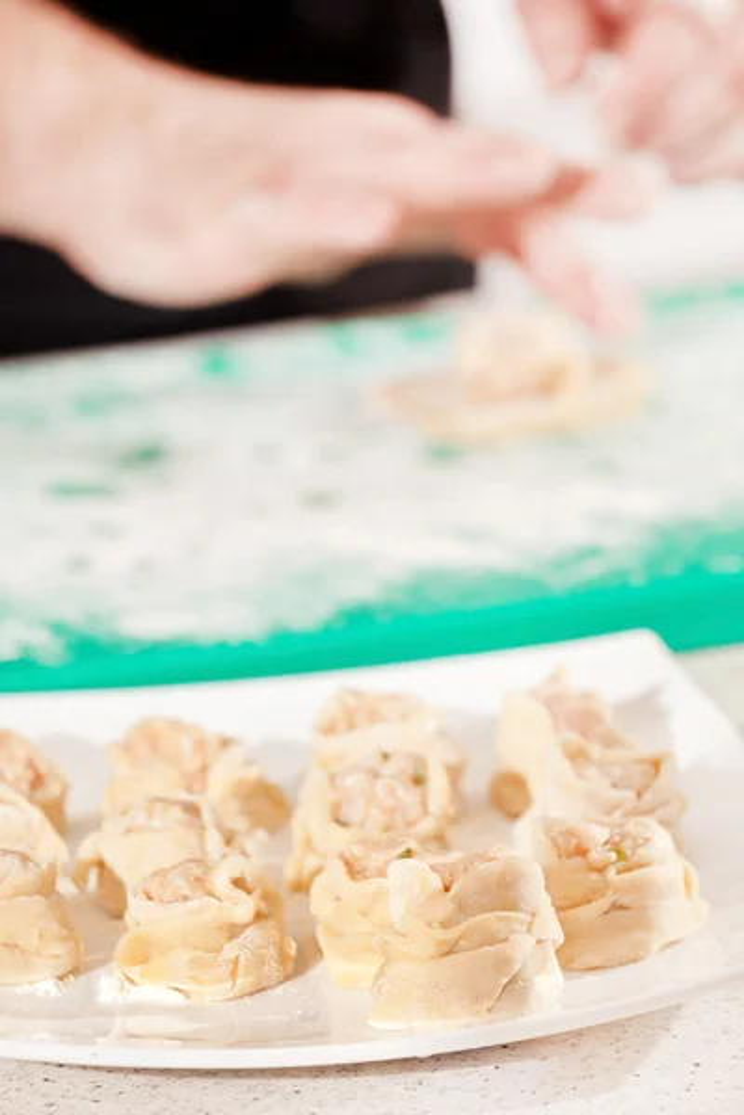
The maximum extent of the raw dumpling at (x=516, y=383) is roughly 8 centimeters.
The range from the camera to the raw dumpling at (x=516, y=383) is 73 centimeters.
